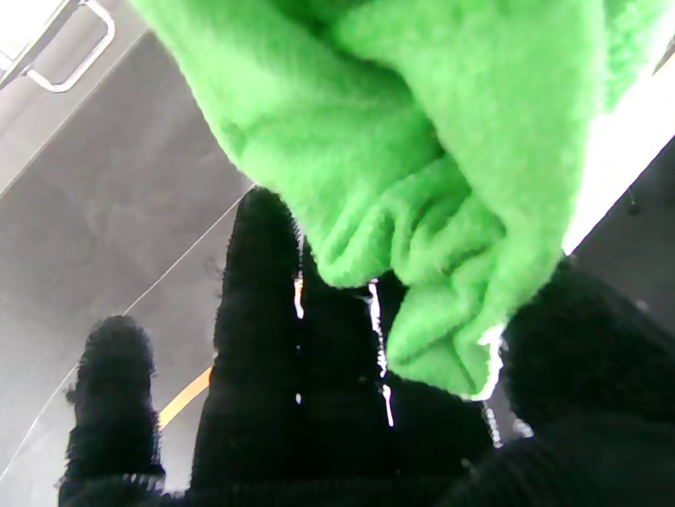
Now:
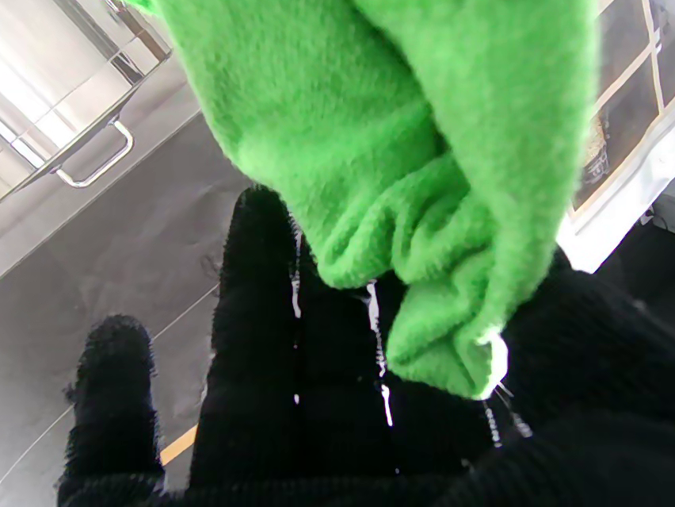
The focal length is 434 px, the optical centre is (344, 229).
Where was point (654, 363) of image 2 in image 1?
on the gripper
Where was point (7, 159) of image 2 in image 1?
out of view
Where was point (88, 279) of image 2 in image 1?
[91, 203]
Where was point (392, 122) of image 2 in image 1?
moved
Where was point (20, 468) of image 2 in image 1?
[56, 404]
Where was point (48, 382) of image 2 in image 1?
[69, 317]
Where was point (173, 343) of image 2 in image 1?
[198, 267]
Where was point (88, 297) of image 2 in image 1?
[95, 224]
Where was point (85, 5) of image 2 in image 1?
out of view
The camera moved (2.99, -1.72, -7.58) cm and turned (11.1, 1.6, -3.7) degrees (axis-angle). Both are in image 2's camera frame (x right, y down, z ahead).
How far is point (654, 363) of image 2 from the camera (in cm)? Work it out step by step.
In image 1: it moves with the camera, so can't triangulate
Depth ≈ 6.0 cm
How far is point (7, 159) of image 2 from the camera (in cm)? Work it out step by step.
In image 1: out of view, so can't triangulate
Depth ≈ 44.8 cm
